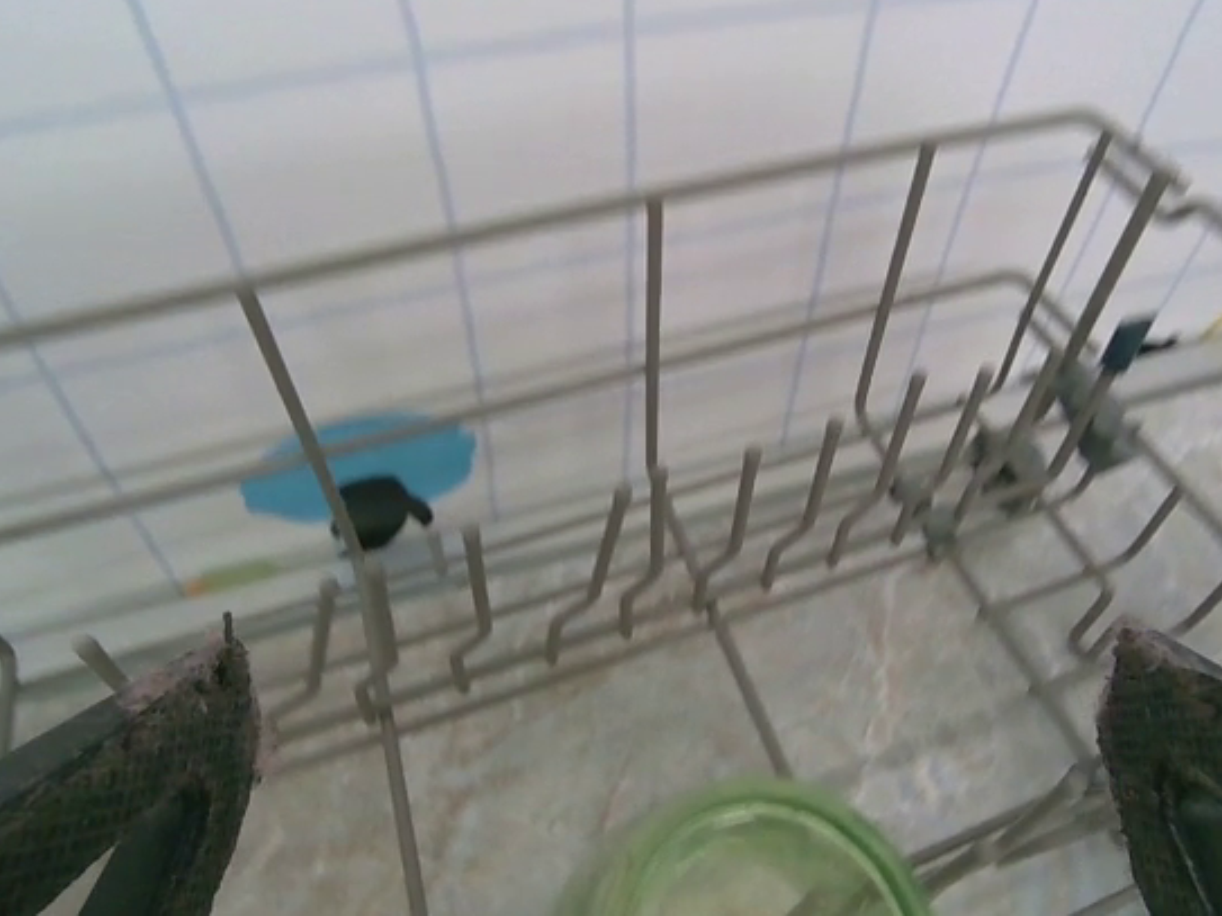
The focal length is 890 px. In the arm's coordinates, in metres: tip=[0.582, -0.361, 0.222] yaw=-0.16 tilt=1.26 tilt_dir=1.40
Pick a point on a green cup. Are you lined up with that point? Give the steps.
Green cup: at (759, 847)
Where the gripper would land if lowered vertically: (662, 892)
Gap right in the image ≈ 0.018 m
Gap up in the image ≈ 0.009 m
Image right, in the arm's axes = (cos(yaw), sin(yaw)) = (cos(-0.16), sin(-0.16)) = (0.987, -0.159)
Image up, in the arm's axes = (-sin(yaw), cos(yaw)) = (0.159, 0.987)
Move = gap right · image right + gap up · image up = 0.018 · (0.987, -0.159) + 0.009 · (0.159, 0.987) = (0.019, 0.006) m
Target = tip + move = (0.582, -0.361) + (0.019, 0.006) = (0.601, -0.355) m
Distance to move = √(0.019² + 0.006²) = 0.01992 m
Lined up (within 0.02 m)? 0.01992 < 0.02, so yes
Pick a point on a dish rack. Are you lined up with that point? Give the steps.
Dish rack: at (660, 561)
Where the gripper would land if lowered vertically: (662, 892)
Gap right in the image ≈ 0.002 m
Gap up in the image ≈ 0.152 m
Image right, in the arm's axes = (cos(yaw), sin(yaw)) = (cos(-0.16), sin(-0.16)) = (0.987, -0.159)
Image up, in the arm's axes = (-sin(yaw), cos(yaw)) = (0.159, 0.987)
Move = gap right · image right + gap up · image up = 0.002 · (0.987, -0.159) + 0.152 · (0.159, 0.987) = (0.026, 0.150) m
Target = tip + move = (0.582, -0.361) + (0.026, 0.150) = (0.608, -0.211) m
Distance to move = √(0.026² + 0.150²) = 0.152 m
Lined up (within 0.02 m)? 0.152 ≥ 0.02, so no
